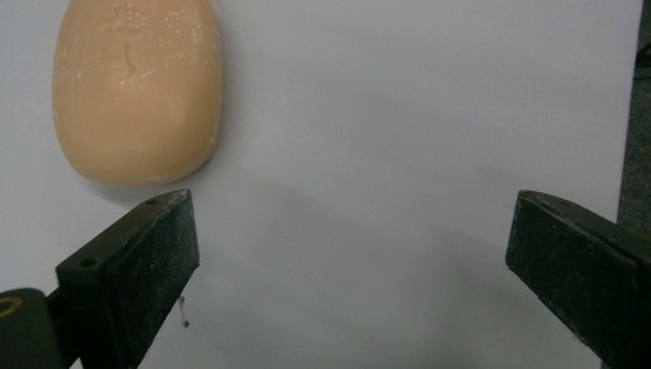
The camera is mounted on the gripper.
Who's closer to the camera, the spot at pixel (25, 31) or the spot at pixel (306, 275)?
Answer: The spot at pixel (306, 275).
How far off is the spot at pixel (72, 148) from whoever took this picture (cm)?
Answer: 11 centimetres.
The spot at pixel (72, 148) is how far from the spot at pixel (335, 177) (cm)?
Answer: 9 centimetres.
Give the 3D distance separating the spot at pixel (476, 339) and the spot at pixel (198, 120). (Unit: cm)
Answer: 11 centimetres.
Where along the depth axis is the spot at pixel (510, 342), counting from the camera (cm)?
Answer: 10 centimetres.
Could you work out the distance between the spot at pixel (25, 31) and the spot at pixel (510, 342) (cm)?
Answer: 23 centimetres.
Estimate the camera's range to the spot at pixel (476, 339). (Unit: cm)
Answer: 11 centimetres.
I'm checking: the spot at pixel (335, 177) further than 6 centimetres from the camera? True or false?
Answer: True.
